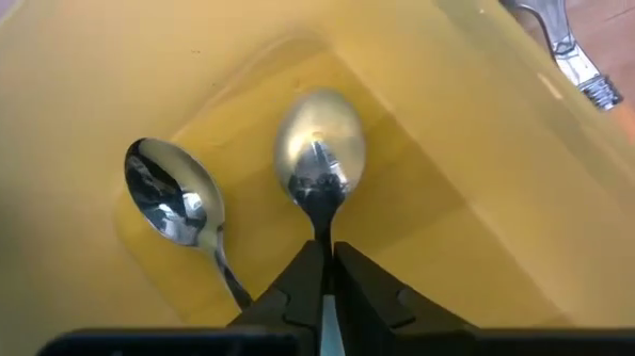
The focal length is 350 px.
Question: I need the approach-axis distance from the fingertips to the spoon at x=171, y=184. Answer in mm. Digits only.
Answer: 8

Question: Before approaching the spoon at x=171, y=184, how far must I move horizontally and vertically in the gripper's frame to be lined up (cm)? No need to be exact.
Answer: left 5, then up 2

